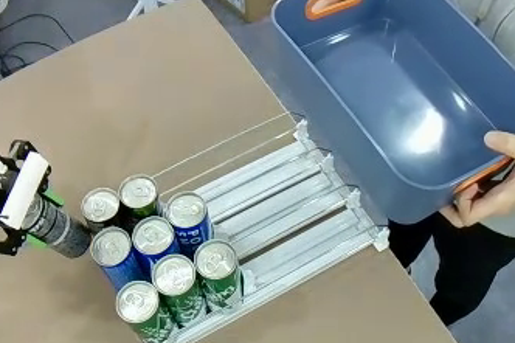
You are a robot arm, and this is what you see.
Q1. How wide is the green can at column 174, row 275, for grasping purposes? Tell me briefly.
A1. Maybe 0.044 metres.

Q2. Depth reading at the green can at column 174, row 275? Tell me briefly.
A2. About 0.638 metres.

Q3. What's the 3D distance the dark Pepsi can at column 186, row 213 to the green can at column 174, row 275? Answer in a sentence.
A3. That's roughly 0.083 metres.

